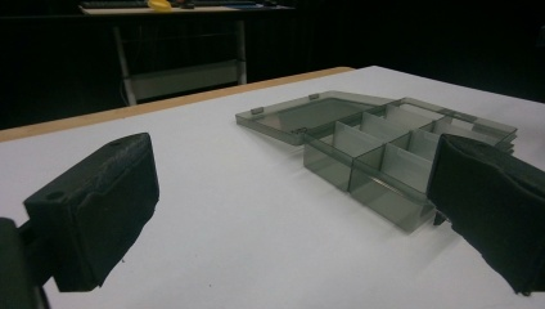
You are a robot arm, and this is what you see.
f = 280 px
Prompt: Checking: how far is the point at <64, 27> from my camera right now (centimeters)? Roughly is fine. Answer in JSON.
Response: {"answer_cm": 93}

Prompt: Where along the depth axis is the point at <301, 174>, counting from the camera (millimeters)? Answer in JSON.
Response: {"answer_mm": 290}

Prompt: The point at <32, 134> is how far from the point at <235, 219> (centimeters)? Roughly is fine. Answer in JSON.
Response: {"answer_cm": 36}

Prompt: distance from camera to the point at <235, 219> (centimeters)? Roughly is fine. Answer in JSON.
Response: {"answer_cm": 23}

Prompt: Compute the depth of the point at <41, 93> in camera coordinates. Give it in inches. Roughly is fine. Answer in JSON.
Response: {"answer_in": 57}

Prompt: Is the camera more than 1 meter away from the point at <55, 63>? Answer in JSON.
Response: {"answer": true}

